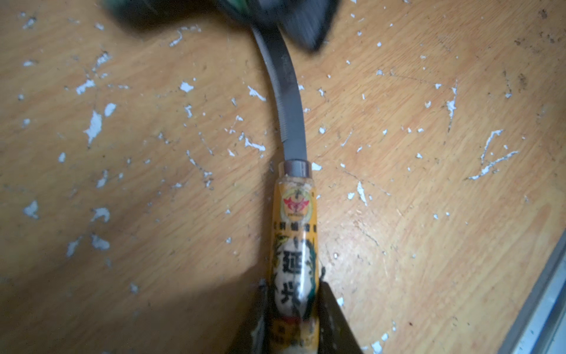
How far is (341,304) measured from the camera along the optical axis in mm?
104

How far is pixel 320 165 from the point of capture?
4.50 inches

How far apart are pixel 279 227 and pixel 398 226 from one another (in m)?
0.078

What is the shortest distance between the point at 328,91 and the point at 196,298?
4.99 inches

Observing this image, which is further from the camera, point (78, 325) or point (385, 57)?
point (385, 57)

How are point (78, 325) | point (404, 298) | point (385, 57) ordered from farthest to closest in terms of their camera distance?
1. point (385, 57)
2. point (404, 298)
3. point (78, 325)

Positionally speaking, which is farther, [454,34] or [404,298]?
[454,34]

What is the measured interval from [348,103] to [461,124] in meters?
0.088

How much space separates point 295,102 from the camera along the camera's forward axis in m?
0.102

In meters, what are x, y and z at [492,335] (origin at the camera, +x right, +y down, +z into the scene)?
(0.123, 0.089, 0.120)

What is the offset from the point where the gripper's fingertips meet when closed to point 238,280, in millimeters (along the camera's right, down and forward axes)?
(-25, -5, 0)

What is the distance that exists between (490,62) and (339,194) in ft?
0.554

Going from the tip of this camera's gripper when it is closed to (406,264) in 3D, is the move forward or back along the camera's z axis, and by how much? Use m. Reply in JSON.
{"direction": "forward", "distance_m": 0.020}

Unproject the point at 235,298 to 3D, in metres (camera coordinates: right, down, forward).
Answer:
(-0.026, 0.053, 0.094)

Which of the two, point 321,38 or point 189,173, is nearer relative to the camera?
point 189,173

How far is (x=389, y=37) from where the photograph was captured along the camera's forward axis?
0.141 metres

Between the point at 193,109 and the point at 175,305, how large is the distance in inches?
3.51

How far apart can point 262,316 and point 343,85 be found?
12.4 centimetres

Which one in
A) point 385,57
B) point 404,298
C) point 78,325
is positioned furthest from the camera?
point 385,57

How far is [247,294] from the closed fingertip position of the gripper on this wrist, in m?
0.020

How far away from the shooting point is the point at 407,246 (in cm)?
11.8

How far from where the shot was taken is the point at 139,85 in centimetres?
10.2

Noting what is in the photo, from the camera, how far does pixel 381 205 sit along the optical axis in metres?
0.118

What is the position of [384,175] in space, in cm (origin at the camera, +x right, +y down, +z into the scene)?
(5.8, -0.3, 12.2)

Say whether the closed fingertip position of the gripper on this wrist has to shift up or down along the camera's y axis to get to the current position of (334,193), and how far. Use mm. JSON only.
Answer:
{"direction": "up", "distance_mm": 43}

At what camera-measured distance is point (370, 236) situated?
4.47 inches

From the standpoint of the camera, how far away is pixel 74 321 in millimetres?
81
